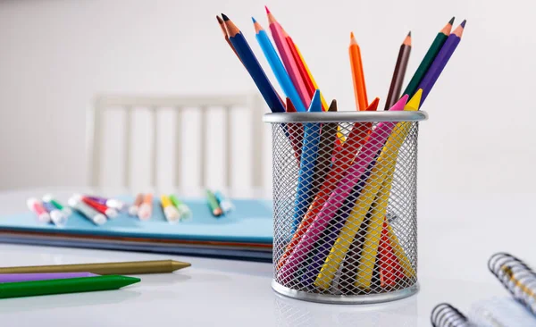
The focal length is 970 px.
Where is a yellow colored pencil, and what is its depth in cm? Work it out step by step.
Location: (366, 203)
Edge pixels: (325, 289), (420, 90)
Size in the image = sqrt((420 - 325)^2 + (289 - 90)^2) = 221 px
Physical size ≈ 11.4 cm
Distance = focal length * physical size / size in the image = 970 * 11.4 / 221 = 50.0 cm
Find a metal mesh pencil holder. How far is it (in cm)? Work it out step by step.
Location: (346, 205)
Edge pixels: (344, 113), (346, 302)
Size in the image = sqrt((346 - 344)^2 + (302 - 113)^2) = 189 px
Physical size ≈ 9.9 cm
Distance = focal length * physical size / size in the image = 970 * 9.9 / 189 = 50.8 cm
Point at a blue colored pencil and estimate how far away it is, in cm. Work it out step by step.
Location: (306, 164)
Edge pixels: (294, 230), (317, 89)
Size in the image = sqrt((317 - 294)^2 + (230 - 89)^2) = 143 px
Physical size ≈ 7.5 cm
Distance = focal length * physical size / size in the image = 970 * 7.5 / 143 = 50.9 cm
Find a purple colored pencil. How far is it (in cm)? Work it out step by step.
Location: (335, 230)
Edge pixels: (305, 285), (380, 151)
Size in the image = sqrt((380 - 305)^2 + (285 - 151)^2) = 154 px
Physical size ≈ 8.0 cm
Distance = focal length * physical size / size in the image = 970 * 8.0 / 154 = 50.4 cm
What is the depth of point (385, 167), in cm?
50.4
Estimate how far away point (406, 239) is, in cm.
52.6
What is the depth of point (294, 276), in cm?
51.7
